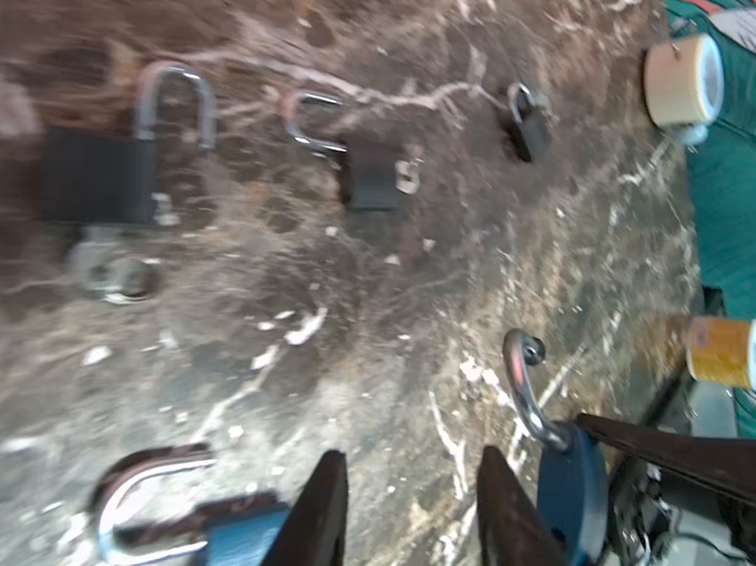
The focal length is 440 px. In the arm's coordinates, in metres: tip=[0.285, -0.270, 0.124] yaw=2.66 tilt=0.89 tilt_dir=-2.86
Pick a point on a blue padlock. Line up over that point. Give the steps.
Blue padlock: at (574, 469)
Spot straight below the gripper: (215, 377)
Error right in the image ≈ 0.070 m
Error up in the image ≈ -0.019 m
Image right, in the arm's axes = (cos(yaw), sin(yaw)) = (cos(2.66), sin(2.66)) = (-0.886, 0.463)
Image up, in the arm's axes = (-sin(yaw), cos(yaw)) = (-0.463, -0.886)
Move = error right · image right + error up · image up = 0.070 · (-0.886, 0.463) + (-0.019) · (-0.463, -0.886) = (-0.053, 0.049) m
Goal = tip + move = (0.285, -0.270) + (-0.053, 0.049) = (0.232, -0.221) m
Distance to move = √((-0.053)² + 0.049²) = 0.072 m
Already lined up (within 0.02 m)? 0.072 ≥ 0.02, so no
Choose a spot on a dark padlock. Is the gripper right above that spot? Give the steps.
Dark padlock: at (531, 135)
Spot straight below the gripper: (215, 377)
Error right in the image ≈ 0.204 m
Error up in the image ≈ 0.125 m
Image right, in the arm's axes = (cos(yaw), sin(yaw)) = (cos(2.66), sin(2.66)) = (-0.886, 0.463)
Image up, in the arm's axes = (-sin(yaw), cos(yaw)) = (-0.463, -0.886)
Move = error right · image right + error up · image up = 0.204 · (-0.886, 0.463) + 0.125 · (-0.463, -0.886) = (-0.239, -0.016) m
Goal = tip + move = (0.285, -0.270) + (-0.239, -0.016) = (0.046, -0.286) m
Distance to move = √((-0.239)² + (-0.016)²) = 0.240 m
Lined up (within 0.02 m)? 0.240 ≥ 0.02, so no
